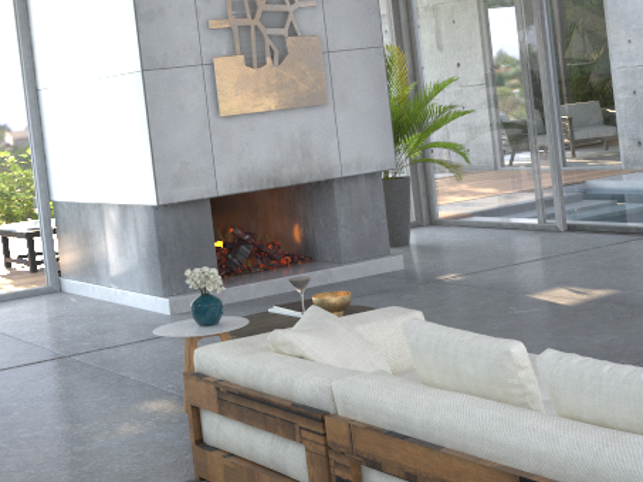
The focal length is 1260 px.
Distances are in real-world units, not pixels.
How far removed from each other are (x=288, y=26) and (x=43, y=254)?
3.01m

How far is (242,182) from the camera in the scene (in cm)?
902

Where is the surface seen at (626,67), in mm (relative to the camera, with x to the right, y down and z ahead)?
(2405, -1389, 10256)

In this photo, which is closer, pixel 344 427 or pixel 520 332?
pixel 344 427

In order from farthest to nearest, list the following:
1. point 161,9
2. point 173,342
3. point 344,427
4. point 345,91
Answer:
1. point 345,91
2. point 161,9
3. point 173,342
4. point 344,427

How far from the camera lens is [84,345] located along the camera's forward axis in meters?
7.93

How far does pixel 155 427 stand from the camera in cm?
574

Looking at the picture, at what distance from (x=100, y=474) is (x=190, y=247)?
3.98 m

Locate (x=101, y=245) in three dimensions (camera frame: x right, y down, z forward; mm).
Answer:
(-1707, 43, 9695)

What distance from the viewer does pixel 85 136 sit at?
377 inches

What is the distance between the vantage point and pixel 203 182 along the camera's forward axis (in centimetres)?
885

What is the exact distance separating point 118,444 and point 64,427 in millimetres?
497

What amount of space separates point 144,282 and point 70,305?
874mm

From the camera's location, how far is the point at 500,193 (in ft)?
38.2

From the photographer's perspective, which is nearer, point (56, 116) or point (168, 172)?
point (168, 172)

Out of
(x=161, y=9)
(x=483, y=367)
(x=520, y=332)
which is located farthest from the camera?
(x=161, y=9)

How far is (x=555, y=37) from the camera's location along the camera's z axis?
427 inches

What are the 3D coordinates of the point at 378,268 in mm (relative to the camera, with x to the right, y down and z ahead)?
(420, 204, 9692)

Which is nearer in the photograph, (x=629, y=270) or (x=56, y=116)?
(x=629, y=270)

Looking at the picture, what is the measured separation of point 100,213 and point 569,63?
4.14m

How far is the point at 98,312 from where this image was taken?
9177mm

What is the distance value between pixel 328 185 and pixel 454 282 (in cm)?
133

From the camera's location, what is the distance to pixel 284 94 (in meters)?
9.14
